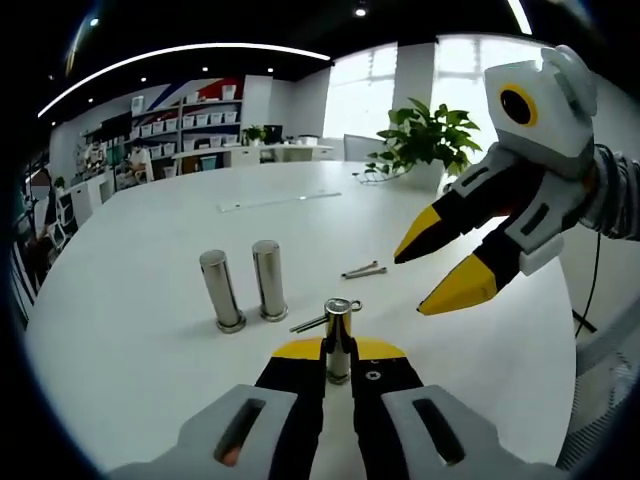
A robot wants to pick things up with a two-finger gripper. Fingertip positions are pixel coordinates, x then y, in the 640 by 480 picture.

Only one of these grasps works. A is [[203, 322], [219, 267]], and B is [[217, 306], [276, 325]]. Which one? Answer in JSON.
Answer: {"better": "A", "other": "finger_hits_object"}

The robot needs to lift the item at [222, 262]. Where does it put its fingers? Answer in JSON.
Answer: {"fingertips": [[195, 299], [247, 285]]}

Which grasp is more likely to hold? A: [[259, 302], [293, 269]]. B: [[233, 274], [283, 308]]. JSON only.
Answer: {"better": "A", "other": "blocked"}

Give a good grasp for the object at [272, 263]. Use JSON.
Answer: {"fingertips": [[242, 283], [295, 279]]}

